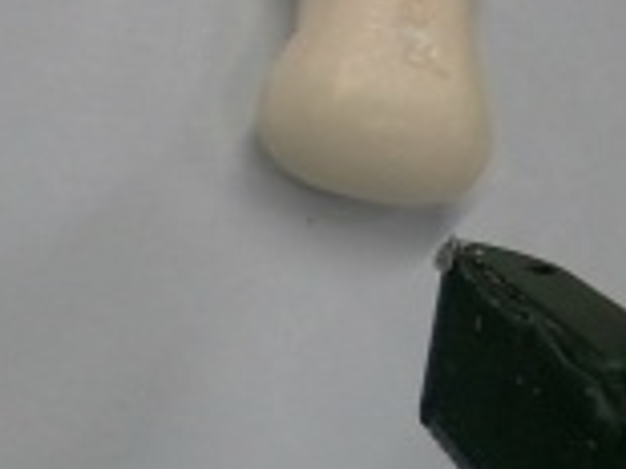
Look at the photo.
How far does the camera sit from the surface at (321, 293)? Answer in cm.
Somewhere near 20.4 centimetres.

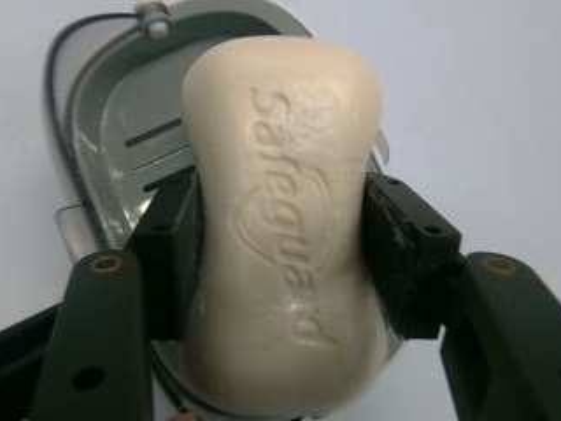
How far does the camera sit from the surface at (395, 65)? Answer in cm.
Somewhere near 17.8 centimetres.

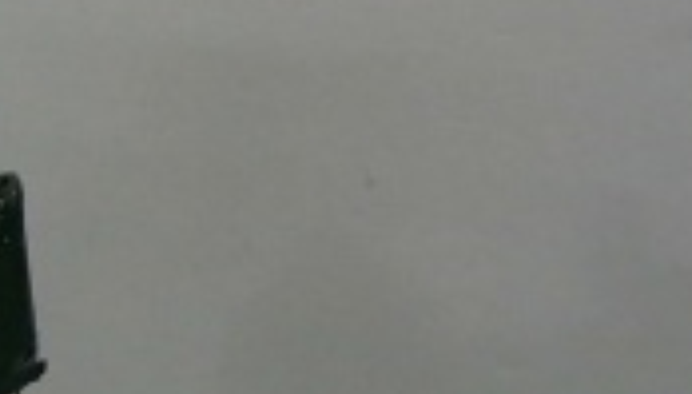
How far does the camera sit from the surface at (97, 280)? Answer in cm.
Somewhere near 14.5 centimetres.

